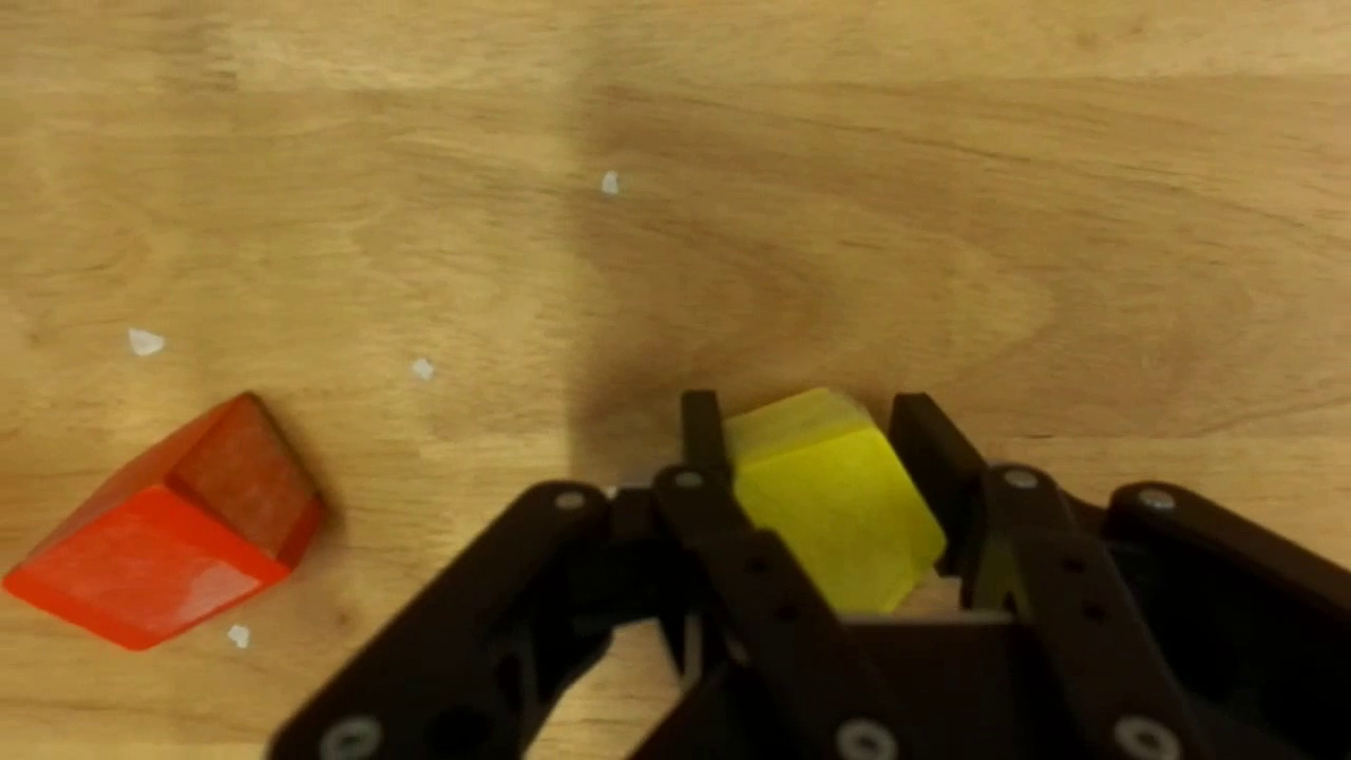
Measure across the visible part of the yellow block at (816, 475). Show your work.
Real span ≈ 4.7 cm
Edge pixels: (767, 404), (903, 600)
Span in pixels = √((903 − 767)² + (600 − 404)²) = 239 px
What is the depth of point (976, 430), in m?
0.166
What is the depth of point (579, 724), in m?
0.182
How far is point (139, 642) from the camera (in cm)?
15.1
